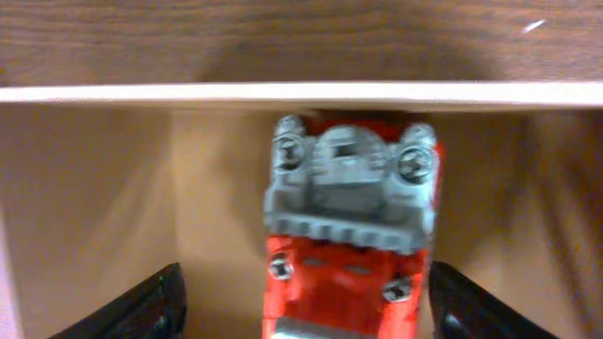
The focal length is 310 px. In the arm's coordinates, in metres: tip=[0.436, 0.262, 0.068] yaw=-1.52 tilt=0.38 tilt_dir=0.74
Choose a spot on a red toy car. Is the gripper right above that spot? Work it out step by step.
Red toy car: pixel (350, 234)
Going straight down, the gripper lands at: (308, 261)
Offset right in the image ≈ 0.015 m
Offset up in the image ≈ 0.011 m
Image right, in the arm's axes = (cos(yaw), sin(yaw)) = (cos(-1.52), sin(-1.52)) = (0.051, -0.999)
Image up, in the arm's axes = (-sin(yaw), cos(yaw)) = (0.999, 0.051)
Move = offset right × image right + offset up × image up = 0.015 × (0.051, -0.999) + 0.011 × (0.999, 0.051) = (0.012, -0.014) m
Goal = tip + move = (0.436, 0.262) + (0.012, -0.014) = (0.448, 0.248) m
Length of the move = √(0.012² + (-0.014)²) = 0.018 m
Lined up (within 0.02 m)? 0.018 < 0.02, so yes
